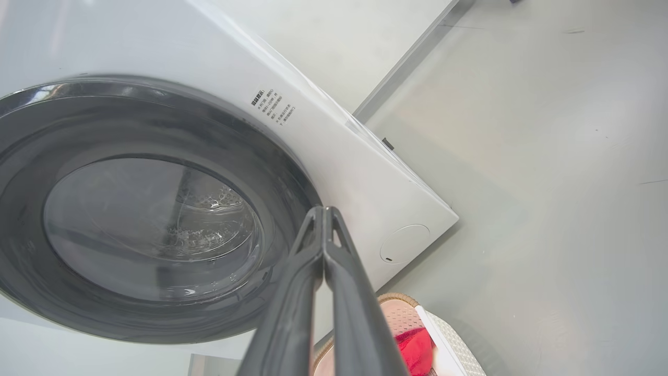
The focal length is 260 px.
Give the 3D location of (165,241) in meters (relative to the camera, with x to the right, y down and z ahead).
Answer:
(-0.294, 0.060, 0.437)

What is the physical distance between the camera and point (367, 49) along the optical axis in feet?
2.73

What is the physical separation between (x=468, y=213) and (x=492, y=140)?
179 millimetres

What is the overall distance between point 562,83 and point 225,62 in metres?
0.63

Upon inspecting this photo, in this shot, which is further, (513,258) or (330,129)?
(513,258)

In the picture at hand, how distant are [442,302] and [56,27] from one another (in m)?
0.67

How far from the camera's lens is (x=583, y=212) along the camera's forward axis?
0.38 metres

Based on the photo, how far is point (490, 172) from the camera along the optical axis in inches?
21.34

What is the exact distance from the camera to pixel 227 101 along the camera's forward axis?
0.994 ft

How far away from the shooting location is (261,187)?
36.0 centimetres

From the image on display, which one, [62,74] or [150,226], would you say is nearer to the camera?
[62,74]

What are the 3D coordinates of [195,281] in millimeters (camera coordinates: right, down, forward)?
(-265, 142, 482)

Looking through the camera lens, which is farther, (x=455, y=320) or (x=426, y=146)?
(x=426, y=146)

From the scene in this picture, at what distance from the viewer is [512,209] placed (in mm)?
475

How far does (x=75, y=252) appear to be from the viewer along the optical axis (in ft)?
1.22

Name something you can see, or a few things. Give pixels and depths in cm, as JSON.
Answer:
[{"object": "basket", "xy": [402, 313], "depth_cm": 43.7}]

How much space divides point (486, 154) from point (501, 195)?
0.11 meters

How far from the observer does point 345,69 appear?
85.5cm
